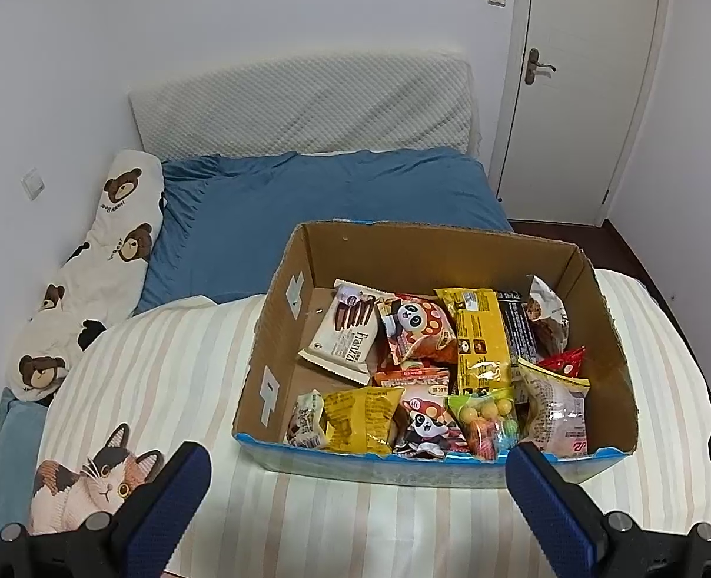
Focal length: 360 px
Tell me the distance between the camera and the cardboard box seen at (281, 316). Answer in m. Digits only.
0.352

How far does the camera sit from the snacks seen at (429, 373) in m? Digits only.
0.361

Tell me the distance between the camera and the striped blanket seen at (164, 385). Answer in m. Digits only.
0.361

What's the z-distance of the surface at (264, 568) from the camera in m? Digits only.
0.245

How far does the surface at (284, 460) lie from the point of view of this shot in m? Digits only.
0.264

